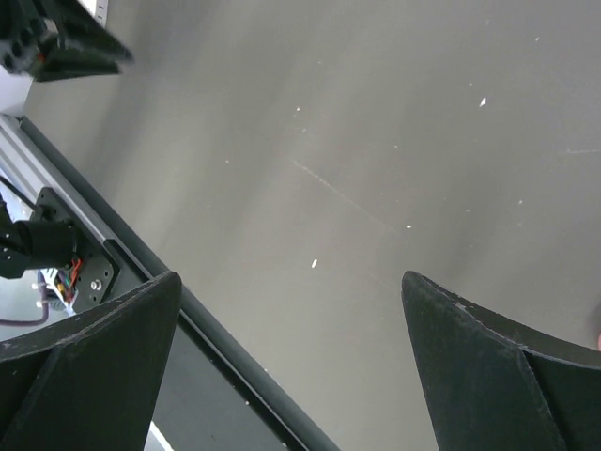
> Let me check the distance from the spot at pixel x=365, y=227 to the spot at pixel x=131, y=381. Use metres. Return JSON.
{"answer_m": 0.236}
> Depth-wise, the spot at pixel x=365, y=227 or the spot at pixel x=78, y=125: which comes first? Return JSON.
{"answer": "spot at pixel x=365, y=227"}
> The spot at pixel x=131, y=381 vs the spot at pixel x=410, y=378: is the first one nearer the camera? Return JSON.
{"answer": true}
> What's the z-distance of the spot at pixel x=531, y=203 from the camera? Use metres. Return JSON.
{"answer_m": 0.255}
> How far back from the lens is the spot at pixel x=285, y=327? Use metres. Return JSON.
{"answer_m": 0.348}
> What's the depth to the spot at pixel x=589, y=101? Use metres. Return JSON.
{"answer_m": 0.240}
